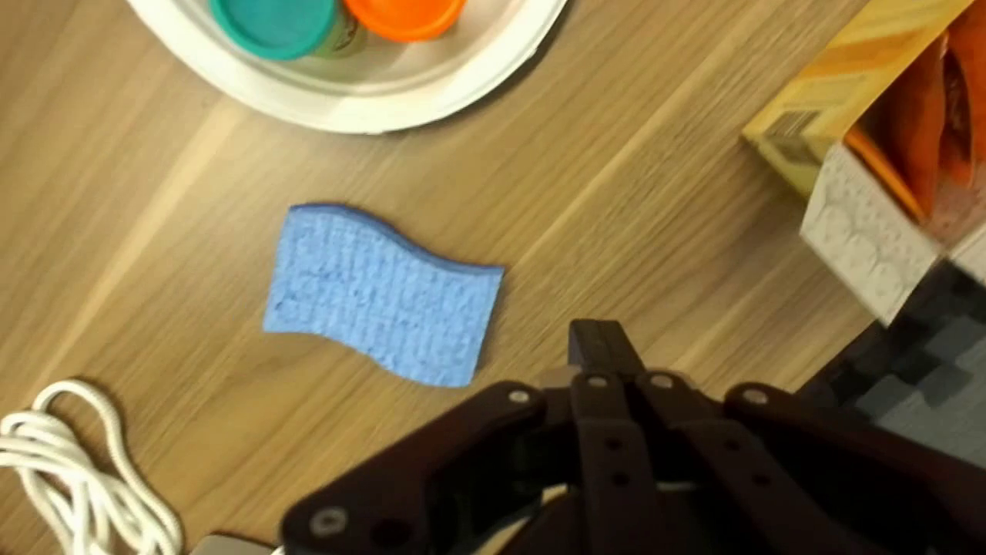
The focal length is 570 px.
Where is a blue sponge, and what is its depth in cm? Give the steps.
Pixel: (367, 291)
Endpoints: (277, 258), (485, 329)
Apparent span = √((485 - 277)² + (329 - 258)²) = 220 px
Real span ≈ 10.8 cm
Depth = focal length × real span / apparent span = 570 × 10.8 / 220 = 28.0 cm
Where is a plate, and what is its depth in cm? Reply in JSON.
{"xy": [385, 89], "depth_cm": 26.2}
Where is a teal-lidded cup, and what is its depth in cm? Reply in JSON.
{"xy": [286, 29], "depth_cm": 21.9}
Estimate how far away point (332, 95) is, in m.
0.26
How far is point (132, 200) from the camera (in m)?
0.29
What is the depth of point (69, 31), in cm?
26.8
